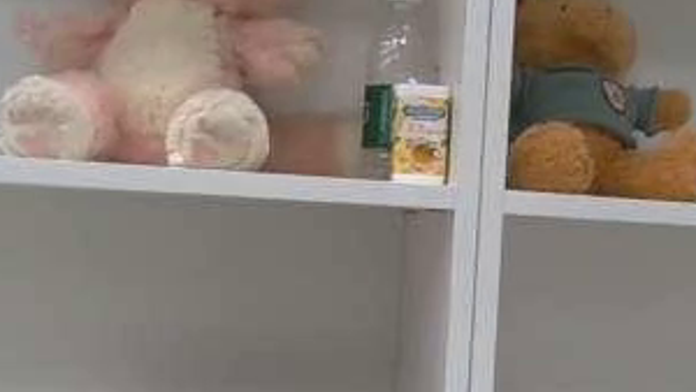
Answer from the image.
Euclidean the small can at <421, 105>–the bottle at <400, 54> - 0.08 metres
